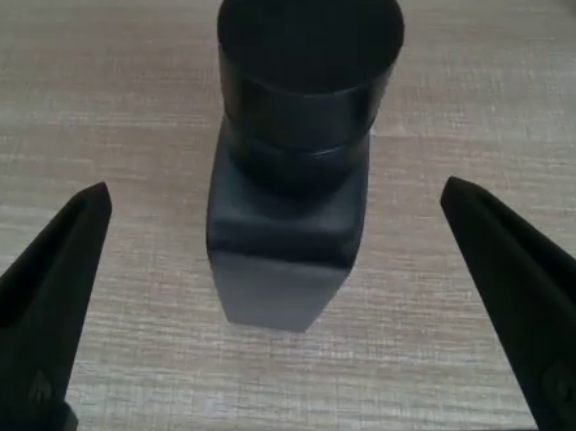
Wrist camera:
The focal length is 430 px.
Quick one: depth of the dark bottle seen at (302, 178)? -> Estimated at 8.3 cm.
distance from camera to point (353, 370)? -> Somewhere near 17.1 cm.
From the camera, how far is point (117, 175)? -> Somewhere near 19.8 cm.
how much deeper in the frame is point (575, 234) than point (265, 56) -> The gap is 13.9 cm.
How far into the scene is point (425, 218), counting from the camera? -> It's 20.1 cm away.
